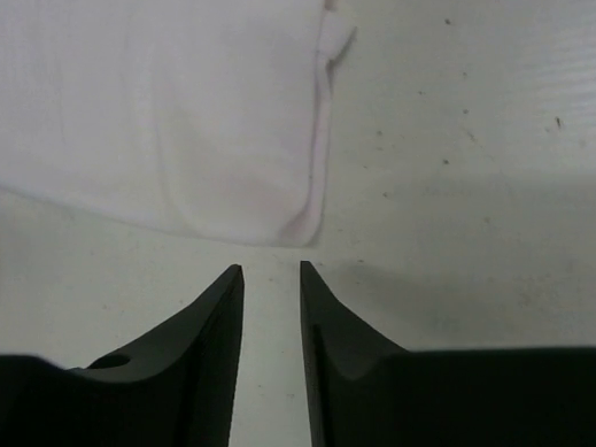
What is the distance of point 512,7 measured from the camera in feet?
0.458

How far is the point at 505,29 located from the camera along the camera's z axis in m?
0.141

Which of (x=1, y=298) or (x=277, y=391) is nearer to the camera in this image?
(x=277, y=391)

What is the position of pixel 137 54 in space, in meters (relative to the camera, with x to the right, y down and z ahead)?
(-0.088, -0.092, 0.241)

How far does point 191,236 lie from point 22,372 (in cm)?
20.1

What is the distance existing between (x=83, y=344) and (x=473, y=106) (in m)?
0.284

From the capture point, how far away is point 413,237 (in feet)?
0.544

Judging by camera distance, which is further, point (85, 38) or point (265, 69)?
point (85, 38)

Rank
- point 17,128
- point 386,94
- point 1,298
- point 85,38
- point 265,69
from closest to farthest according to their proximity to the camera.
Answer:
point 386,94
point 265,69
point 85,38
point 17,128
point 1,298

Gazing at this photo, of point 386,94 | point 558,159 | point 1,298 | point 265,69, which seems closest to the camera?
point 558,159

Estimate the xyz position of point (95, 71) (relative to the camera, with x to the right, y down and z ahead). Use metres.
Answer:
(-0.121, -0.091, 0.265)

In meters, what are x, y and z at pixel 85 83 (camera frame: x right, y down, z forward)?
(-0.131, -0.086, 0.271)

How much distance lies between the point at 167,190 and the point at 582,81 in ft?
0.617

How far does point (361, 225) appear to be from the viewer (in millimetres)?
177

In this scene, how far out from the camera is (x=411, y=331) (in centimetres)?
17.0

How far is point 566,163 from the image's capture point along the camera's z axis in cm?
13.7

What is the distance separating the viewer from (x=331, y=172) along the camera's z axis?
7.17 inches

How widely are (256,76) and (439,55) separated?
80 mm

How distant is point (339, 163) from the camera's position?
18.0 cm

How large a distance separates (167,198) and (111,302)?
8.8cm

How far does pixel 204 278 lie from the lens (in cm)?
23.0

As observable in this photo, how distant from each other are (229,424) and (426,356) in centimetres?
10.3

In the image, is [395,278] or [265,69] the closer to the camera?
[395,278]
